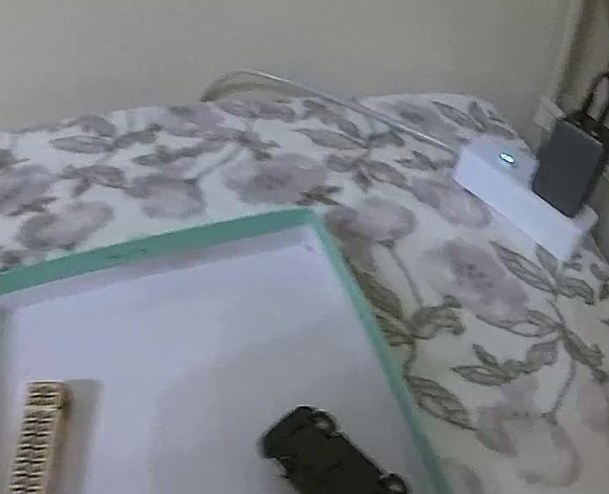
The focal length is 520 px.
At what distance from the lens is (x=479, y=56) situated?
53.1cm

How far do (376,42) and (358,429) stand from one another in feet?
1.29

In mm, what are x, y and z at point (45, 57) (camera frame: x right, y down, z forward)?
(-236, -194, 437)

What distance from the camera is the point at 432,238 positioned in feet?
1.20

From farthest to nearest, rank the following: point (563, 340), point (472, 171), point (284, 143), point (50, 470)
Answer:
point (284, 143) > point (472, 171) > point (563, 340) > point (50, 470)

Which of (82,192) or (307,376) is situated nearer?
(307,376)

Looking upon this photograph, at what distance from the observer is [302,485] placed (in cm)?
20.9

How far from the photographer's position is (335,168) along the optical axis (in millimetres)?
414

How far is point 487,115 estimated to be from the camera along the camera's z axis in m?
0.51

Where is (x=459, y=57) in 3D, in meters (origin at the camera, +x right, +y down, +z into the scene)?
(0.172, -0.211, 0.529)

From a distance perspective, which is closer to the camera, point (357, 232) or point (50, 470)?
point (50, 470)

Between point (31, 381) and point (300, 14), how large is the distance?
398mm

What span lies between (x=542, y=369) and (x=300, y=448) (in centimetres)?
17.0

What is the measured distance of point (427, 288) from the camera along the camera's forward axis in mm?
332

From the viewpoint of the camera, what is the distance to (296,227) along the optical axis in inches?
13.15

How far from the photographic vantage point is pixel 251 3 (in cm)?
45.6

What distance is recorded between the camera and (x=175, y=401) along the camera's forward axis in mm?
257

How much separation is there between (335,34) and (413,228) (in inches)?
9.26

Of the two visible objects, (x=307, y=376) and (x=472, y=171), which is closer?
(x=307, y=376)

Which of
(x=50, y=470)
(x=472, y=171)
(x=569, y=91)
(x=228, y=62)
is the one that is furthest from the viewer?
(x=569, y=91)

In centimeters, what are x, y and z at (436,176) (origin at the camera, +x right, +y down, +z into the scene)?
(10.9, -6.1, 42.2)

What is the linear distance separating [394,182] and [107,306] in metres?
0.23

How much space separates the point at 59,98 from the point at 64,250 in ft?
0.72
